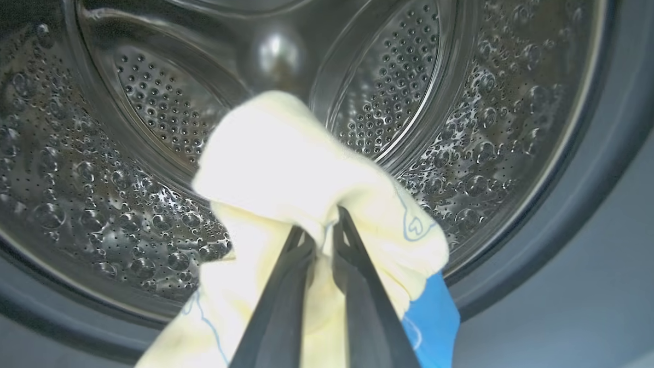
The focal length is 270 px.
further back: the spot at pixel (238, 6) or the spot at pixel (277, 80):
the spot at pixel (277, 80)
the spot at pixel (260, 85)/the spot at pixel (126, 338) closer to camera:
the spot at pixel (126, 338)
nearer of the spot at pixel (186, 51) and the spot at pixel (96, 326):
the spot at pixel (96, 326)
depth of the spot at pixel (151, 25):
12 in
